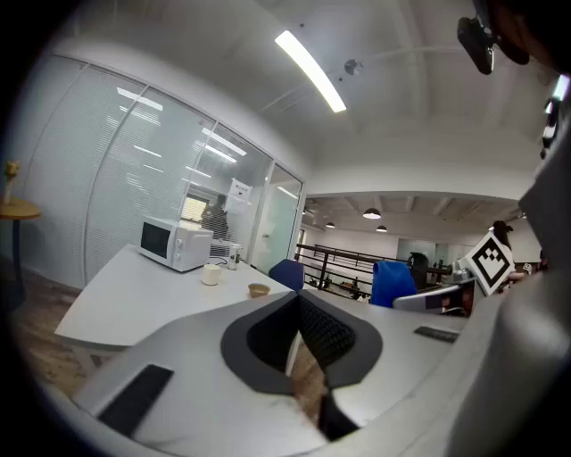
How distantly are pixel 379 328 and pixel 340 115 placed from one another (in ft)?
10.192

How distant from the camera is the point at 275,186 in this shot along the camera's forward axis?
245.1 centimetres

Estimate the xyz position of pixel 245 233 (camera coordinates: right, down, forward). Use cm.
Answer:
(-71.8, 12.6, 198.9)

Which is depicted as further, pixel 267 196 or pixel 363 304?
pixel 267 196

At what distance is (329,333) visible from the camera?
0.070 meters

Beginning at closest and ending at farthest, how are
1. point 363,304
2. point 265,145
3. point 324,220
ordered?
point 363,304 < point 265,145 < point 324,220

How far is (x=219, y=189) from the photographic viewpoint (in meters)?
1.604

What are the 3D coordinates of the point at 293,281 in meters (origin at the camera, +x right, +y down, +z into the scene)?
(0.004, 0.583, 1.324)

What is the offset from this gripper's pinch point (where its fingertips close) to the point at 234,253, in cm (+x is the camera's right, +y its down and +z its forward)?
(-43.9, 15.2, 82.3)

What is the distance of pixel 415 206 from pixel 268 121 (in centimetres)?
564.1

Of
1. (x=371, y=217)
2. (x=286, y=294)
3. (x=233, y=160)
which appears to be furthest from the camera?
(x=371, y=217)

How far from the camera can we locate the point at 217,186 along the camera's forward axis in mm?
1583

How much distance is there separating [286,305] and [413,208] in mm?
6254

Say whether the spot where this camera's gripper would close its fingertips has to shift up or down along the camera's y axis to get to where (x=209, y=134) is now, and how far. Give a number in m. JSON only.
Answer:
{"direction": "up", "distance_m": 1.229}

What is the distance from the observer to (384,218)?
489.7cm

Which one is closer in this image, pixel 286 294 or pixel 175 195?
pixel 286 294

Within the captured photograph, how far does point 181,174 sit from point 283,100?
2.079 metres

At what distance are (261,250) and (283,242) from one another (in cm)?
47.9

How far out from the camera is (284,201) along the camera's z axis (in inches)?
105.26

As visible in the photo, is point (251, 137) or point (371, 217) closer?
point (251, 137)

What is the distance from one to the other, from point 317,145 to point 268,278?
3392mm

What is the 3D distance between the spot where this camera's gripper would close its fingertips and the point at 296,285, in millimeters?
1292

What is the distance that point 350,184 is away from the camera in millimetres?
2320

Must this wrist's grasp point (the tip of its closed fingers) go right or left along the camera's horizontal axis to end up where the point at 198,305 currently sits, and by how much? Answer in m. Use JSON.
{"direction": "left", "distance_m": 0.376}

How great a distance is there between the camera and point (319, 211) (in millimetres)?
5751

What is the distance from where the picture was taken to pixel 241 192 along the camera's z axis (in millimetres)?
1839

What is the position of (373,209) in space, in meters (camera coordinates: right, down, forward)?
(2.125, -0.419, 3.230)
